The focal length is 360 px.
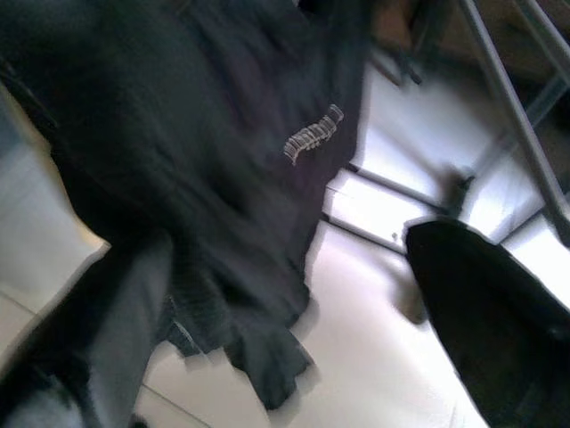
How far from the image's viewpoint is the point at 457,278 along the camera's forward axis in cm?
7.9

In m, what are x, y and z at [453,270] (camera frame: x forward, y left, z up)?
(0.081, -0.040, -0.015)

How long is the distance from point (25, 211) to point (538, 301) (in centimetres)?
109.5

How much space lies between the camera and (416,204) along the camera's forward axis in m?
0.808

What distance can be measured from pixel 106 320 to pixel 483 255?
0.076 metres

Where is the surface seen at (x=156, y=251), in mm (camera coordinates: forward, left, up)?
(87, 32, -11)

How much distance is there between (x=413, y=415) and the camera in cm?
63.6

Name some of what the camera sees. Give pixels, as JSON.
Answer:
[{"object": "garment", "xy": [223, 178]}]

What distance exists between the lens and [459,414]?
629 mm

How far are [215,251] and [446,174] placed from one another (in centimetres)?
82.3

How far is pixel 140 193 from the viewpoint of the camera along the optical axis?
0.096 metres

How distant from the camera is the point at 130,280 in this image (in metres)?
0.076

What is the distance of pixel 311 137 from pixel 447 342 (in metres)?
0.223

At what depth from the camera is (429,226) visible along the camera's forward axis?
0.300 feet

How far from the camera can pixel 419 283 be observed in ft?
0.302
